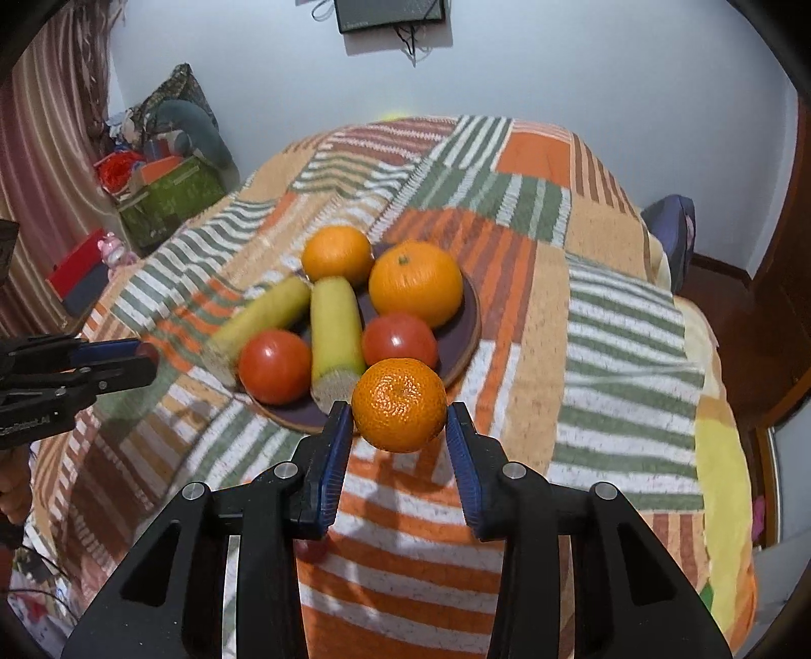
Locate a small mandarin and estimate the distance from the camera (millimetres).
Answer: (400, 404), 110 mm
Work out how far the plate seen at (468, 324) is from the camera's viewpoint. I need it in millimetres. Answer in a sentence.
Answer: The camera depth at the plate seen at (468, 324) is 218 mm.
